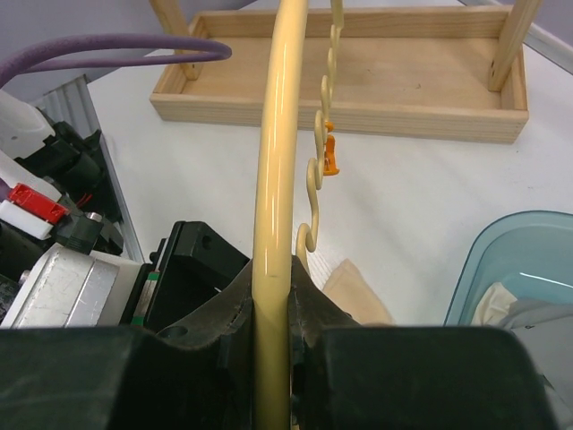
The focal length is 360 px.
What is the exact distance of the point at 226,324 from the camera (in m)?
0.079

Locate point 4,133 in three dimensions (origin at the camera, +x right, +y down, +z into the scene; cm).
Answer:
(-32.1, -9.5, 39.5)

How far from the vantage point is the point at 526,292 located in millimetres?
396

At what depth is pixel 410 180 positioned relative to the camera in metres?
0.497

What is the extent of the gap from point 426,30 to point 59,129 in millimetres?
598

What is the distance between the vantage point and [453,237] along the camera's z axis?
44.9 cm

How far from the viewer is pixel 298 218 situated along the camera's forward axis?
49.5cm

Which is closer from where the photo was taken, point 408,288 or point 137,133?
point 408,288

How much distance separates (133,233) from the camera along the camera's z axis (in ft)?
1.744

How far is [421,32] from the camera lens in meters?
0.613

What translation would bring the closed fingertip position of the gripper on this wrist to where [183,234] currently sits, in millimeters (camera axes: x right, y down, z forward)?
(-50, -10, 38)

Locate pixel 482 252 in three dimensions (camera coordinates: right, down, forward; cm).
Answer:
(20.1, 3.6, 36.3)

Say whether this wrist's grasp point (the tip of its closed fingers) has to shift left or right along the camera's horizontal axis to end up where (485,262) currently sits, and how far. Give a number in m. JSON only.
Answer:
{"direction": "right", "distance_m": 0.217}

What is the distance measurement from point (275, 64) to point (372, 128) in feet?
1.483

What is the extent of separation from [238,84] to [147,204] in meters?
0.271

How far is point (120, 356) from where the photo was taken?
3.5 centimetres

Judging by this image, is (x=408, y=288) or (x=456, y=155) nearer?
(x=408, y=288)

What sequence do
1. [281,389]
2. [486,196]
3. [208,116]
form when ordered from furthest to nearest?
1. [208,116]
2. [486,196]
3. [281,389]

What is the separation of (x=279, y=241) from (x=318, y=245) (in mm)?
378

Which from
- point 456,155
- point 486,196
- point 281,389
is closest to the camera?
point 281,389

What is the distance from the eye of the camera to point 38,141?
1.425 ft

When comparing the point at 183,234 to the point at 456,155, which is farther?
the point at 456,155

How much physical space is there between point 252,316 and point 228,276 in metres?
0.100

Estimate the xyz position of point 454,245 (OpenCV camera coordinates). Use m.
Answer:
(0.209, 0.035, 0.444)

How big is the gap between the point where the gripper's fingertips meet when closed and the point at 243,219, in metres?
0.368

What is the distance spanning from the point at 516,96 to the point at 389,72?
19.9cm

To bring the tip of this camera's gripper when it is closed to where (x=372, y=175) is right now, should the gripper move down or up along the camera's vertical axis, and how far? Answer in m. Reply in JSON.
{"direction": "up", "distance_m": 0.080}
